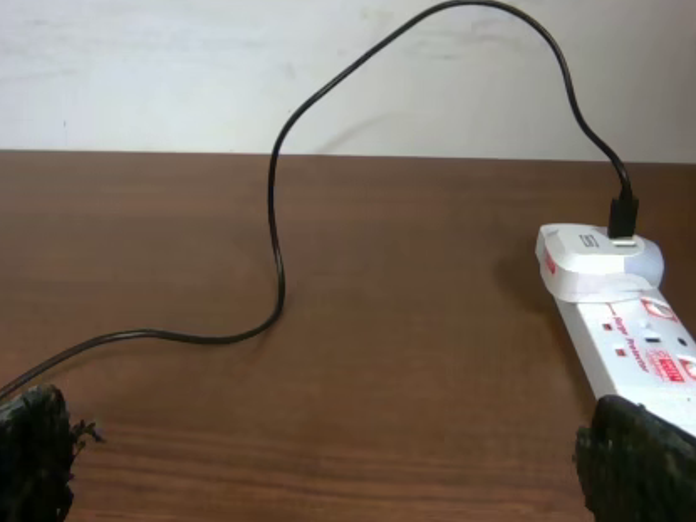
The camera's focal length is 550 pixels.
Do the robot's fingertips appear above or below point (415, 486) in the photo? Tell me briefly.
The robot's fingertips appear above point (415, 486) in the photo.

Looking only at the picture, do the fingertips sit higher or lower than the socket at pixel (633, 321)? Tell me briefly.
The fingertips are lower in the picture.

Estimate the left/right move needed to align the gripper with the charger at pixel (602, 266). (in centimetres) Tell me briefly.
Roughly 16.8 centimetres to the right.

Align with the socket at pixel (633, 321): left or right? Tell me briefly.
Looks like right.

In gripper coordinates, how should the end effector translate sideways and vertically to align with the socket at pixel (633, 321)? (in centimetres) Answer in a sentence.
Move the gripper 18.3 centimetres to the right and 12.4 centimetres down.

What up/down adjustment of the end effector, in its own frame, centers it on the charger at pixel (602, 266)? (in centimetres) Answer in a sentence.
It's 9.7 centimetres down.

